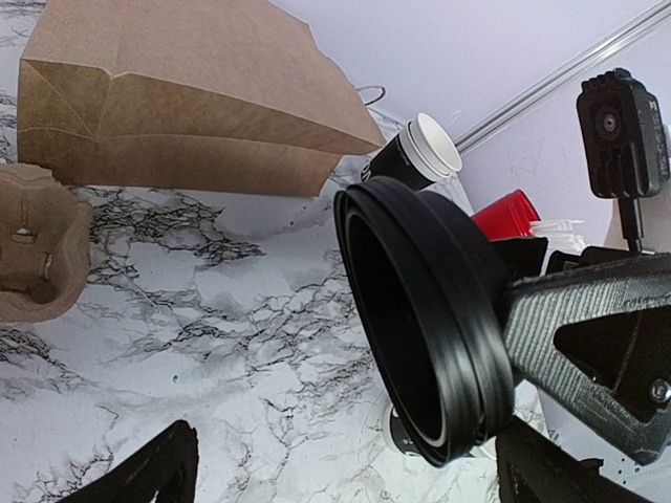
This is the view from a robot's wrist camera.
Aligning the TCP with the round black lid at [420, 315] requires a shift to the right.
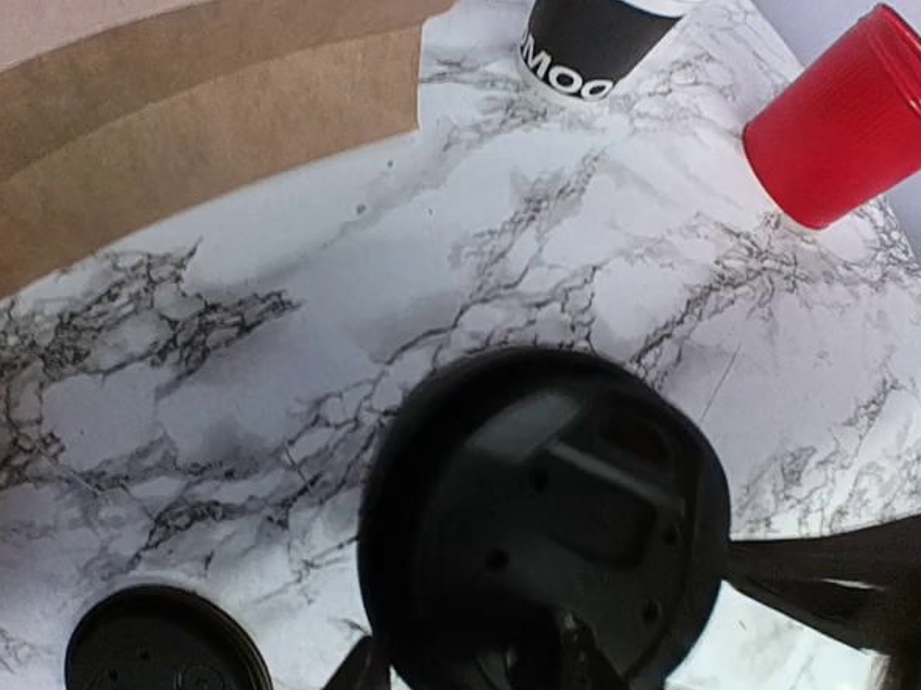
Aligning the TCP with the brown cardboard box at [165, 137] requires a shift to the left.
